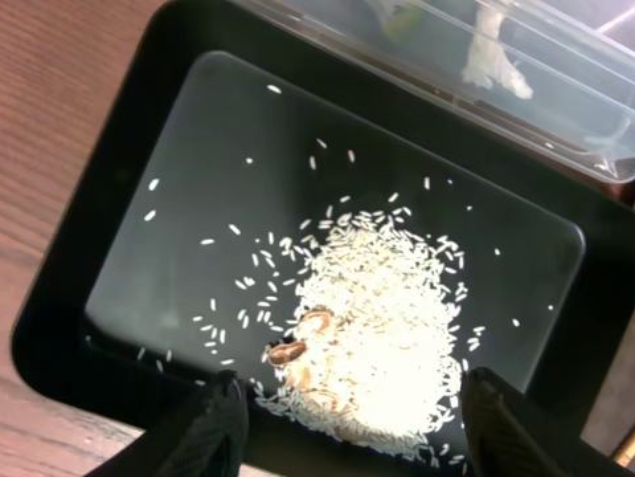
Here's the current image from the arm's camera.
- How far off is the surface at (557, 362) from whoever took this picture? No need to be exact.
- About 24 cm
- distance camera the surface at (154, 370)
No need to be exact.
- About 23 cm
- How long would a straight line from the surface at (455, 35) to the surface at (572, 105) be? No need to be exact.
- About 7 cm
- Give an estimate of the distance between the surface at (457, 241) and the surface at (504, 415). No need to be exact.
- About 18 cm
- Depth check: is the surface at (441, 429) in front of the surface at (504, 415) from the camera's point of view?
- No
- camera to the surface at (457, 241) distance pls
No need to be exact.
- About 24 cm
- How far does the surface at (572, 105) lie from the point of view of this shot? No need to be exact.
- About 19 cm
